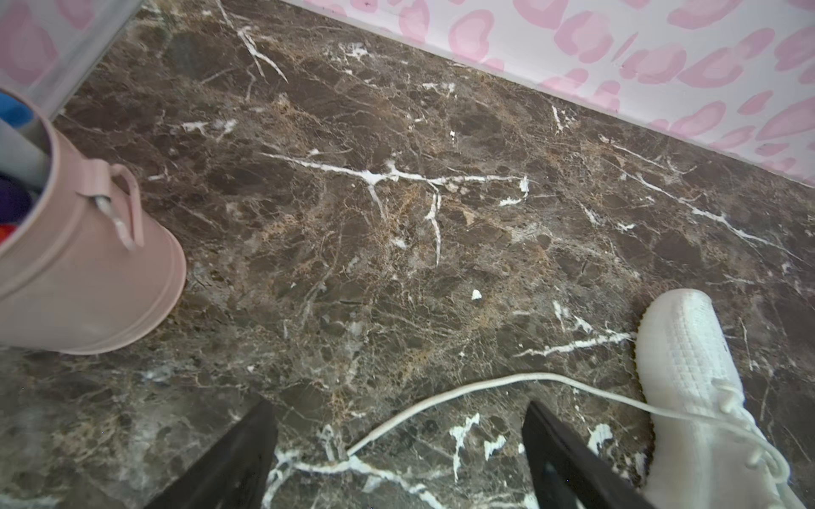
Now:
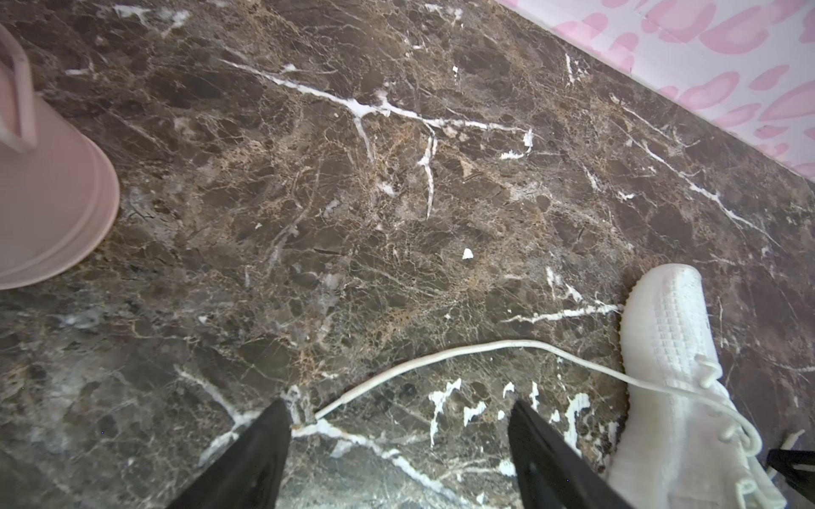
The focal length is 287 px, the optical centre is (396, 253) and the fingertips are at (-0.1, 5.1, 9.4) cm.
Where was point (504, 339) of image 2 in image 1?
[518, 373]
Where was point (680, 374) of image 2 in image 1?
[699, 400]
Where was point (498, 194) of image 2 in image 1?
[500, 237]
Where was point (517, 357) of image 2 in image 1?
[532, 390]
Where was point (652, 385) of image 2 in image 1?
[672, 412]
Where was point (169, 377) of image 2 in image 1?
[225, 421]
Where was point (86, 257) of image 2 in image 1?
[162, 322]
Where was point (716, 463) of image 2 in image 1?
[745, 491]
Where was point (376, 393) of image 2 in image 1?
[401, 430]
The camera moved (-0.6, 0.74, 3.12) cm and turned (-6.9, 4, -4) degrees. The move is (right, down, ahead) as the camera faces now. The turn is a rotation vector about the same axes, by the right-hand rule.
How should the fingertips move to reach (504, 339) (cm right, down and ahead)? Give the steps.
Match in image 1: (518, 373)
Lens distortion: small
Corrected for the turn = (518, 373) rotated by (6.9, -4, 4) degrees = (484, 339)
Shift in x = 484 − 504 = -20 px
Pixels from centre = 484 − 396 = 88 px
Depth = (focal length × move right − pixels from centre × move ahead) / shift = (287 × (-0.6) − 88 × 3.12) / (-20) = (-172.2 − 274.56) / (-20) = -446.76 / (-20) = 22.3 cm
Right of the camera ≈ 8.5 cm
Down from the camera ≈ 6.3 cm
From the fingertips = (right, down, depth) − fingertips = (8.5, 6.3, 22.3) − (-0.1, 5.1, 9.4) = (8.6, 1.2, 12.9) cm
Between the fingers? no
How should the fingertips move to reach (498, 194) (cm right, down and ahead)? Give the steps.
Match in image 1: (500, 237)
Lens distortion: small
Corrected for the turn = (500, 237) rotated by (6.9, -4, 4) degrees = (481, 209)
Shift in x = 481 − 498 = -17 px
Pixels from centre = 481 − 396 = 85 px
Depth = (focal length × move right − pixels from centre × move ahead) / shift = (287 × (-0.6) − 85 × 3.12) / (-17) = (-172.2 − 265.2) / (-17) = -437.4 / (-17) = 25.7 cm
Right of the camera ≈ 9.2 cm
Down from the camera ≈ -5.0 cm
From the fingertips = (right, down, depth) − fingertips = (9.2, -5.0, 25.7) − (-0.1, 5.1, 9.4) = (9.3, -10.1, 16.3) cm
Between the fingers? no
